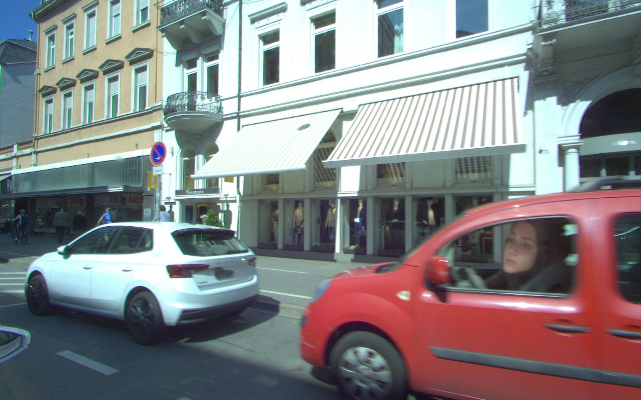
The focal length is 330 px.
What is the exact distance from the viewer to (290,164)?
9115 mm

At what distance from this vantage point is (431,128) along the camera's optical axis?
810cm

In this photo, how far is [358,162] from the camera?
26.4ft

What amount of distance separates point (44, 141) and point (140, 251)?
24.9 metres

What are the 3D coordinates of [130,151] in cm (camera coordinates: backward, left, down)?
(-1666, 968, -265)

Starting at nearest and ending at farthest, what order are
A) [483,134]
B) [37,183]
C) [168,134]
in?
[483,134]
[168,134]
[37,183]

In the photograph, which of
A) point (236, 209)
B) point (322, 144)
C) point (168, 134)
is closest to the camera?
point (322, 144)

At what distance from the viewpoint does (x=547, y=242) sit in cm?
325

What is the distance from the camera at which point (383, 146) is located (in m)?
8.15

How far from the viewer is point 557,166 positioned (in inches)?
316

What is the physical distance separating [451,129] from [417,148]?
104 centimetres

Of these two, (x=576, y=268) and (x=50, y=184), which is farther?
(x=50, y=184)

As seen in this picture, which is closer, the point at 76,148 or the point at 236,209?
the point at 236,209

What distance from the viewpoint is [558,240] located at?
3.38m

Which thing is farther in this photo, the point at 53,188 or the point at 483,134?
the point at 53,188

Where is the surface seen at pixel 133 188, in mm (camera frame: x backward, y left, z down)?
(-15683, 8994, -792)

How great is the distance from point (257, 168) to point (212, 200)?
237 inches

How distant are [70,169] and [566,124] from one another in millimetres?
24229

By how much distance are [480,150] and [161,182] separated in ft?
46.5

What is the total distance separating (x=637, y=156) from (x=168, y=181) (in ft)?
54.6

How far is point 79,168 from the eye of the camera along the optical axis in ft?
63.2

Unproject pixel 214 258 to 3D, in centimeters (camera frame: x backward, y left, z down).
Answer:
(-423, 137, 65)

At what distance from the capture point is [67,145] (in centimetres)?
2050
